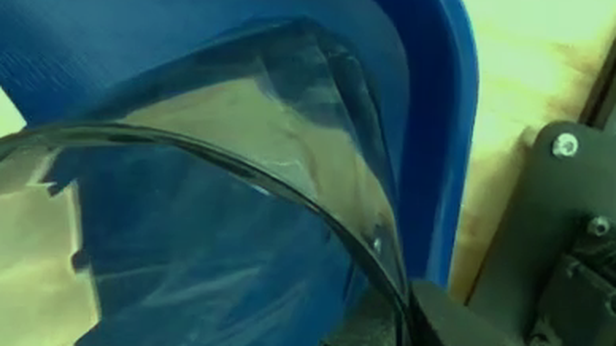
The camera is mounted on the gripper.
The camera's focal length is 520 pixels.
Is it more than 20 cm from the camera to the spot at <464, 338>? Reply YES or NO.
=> NO
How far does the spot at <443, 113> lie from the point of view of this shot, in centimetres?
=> 19.2 cm
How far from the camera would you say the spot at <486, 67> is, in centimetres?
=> 20.3 cm
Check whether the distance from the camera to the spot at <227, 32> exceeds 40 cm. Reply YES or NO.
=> NO
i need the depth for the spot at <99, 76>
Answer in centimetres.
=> 20.1 cm
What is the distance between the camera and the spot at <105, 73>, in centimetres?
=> 20.1 cm
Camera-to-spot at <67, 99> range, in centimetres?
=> 20.3 cm
